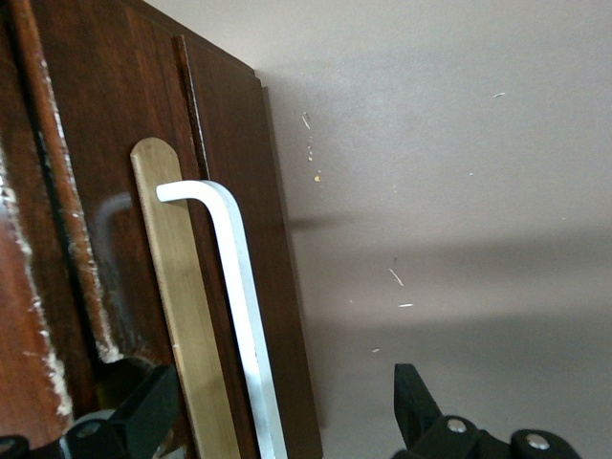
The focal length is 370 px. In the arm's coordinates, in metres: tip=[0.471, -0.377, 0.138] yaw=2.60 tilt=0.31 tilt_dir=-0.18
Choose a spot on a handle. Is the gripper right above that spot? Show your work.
Handle: at (235, 277)
Going straight down, the gripper lands at: (347, 276)
Error right in the image ≈ -0.018 m
Error up in the image ≈ 0.045 m
Image right, in the arm's axes = (cos(yaw), sin(yaw)) = (cos(2.60), sin(2.60)) = (-0.857, 0.516)
Image up, in the arm's axes = (-sin(yaw), cos(yaw)) = (-0.516, -0.857)
Move = error right · image right + error up · image up = -0.018 · (-0.857, 0.516) + 0.045 · (-0.516, -0.857) = (-0.008, -0.048) m
Target = tip + move = (0.471, -0.377) + (-0.008, -0.048) = (0.463, -0.425) m
Distance to move = √((-0.008)² + (-0.048)²) = 0.049 m
Lined up (within 0.02 m)? 0.049 ≥ 0.02, so no
